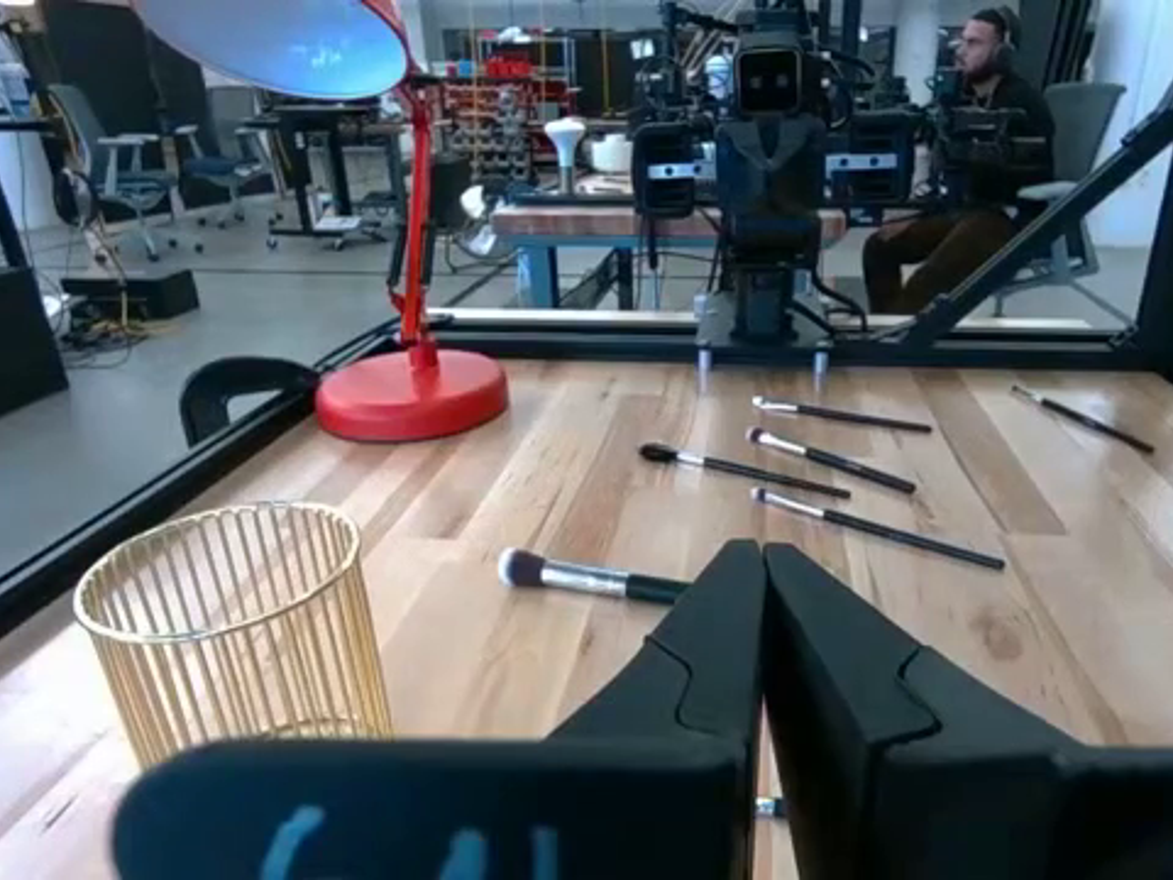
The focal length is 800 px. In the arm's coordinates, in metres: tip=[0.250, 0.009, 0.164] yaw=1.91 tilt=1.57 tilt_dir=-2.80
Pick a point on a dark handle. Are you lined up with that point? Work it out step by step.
Dark handle: pixel (822, 455)
Spot straight below the gripper: below the image
Gap right in the image ≈ 0.071 m
Gap up in the image ≈ 0.421 m
Image right, in the arm's axes = (cos(yaw), sin(yaw)) = (cos(1.91), sin(1.91)) = (-0.333, 0.943)
Image up, in the arm's axes = (-sin(yaw), cos(yaw)) = (-0.943, -0.333)
Move = gap right × image right + gap up × image up = 0.071 × (-0.333, 0.943) + 0.421 × (-0.943, -0.333) = (-0.421, -0.073) m
Target = tip + move = (0.250, 0.009) + (-0.421, -0.073) = (-0.171, -0.064) m
Distance to move = √((-0.421)² + (-0.073)²) = 0.427 m
Lined up (within 0.02 m)? 0.427 ≥ 0.02, so no
